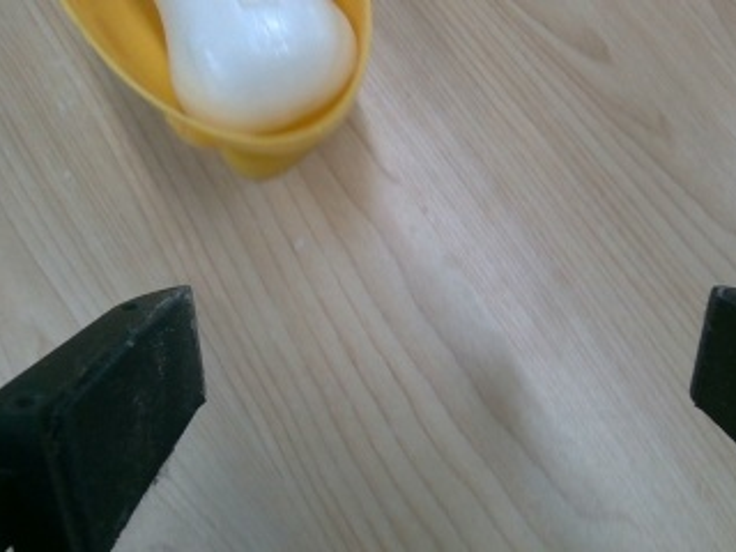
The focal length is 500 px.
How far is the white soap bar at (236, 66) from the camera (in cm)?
12.9
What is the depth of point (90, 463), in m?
0.062
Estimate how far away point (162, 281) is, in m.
0.169
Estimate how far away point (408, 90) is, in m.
0.182
